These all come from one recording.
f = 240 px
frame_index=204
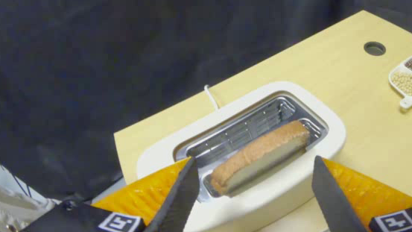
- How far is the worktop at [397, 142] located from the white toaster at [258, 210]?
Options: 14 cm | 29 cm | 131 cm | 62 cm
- 29 cm
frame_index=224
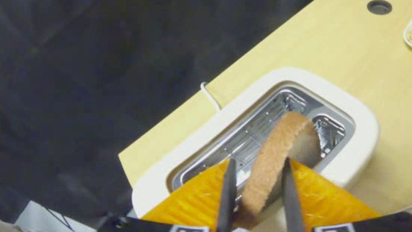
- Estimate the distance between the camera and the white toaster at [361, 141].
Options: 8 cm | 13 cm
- 13 cm
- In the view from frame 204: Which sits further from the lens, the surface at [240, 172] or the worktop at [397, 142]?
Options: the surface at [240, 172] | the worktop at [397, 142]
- the worktop at [397, 142]
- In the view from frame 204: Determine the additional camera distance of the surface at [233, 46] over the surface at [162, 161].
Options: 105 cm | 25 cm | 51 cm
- 51 cm
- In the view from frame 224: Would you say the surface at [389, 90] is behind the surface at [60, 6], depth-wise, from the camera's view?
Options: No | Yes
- No
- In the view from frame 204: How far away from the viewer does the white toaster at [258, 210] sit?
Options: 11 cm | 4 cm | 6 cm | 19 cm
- 19 cm
